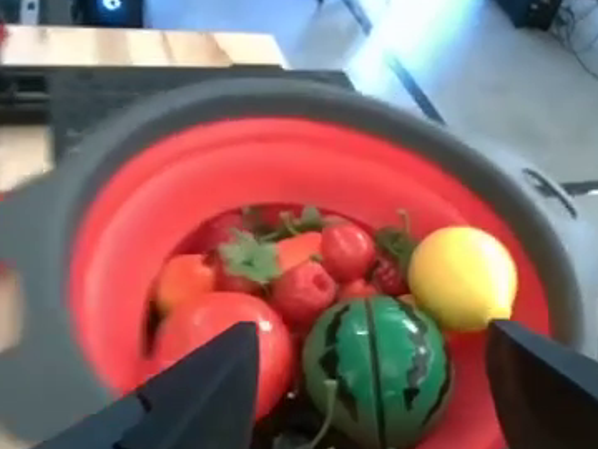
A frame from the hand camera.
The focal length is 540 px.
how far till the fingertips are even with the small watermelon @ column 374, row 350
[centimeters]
6.9 centimeters.

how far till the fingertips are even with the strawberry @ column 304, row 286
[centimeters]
9.8 centimeters.

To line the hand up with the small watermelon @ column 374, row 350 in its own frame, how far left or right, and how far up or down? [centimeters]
0.4 centimeters right and 4.0 centimeters down.

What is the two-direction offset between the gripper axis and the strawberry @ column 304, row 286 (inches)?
0.8 inches left and 1.1 inches down.

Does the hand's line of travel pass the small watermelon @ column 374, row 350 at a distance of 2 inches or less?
Yes.

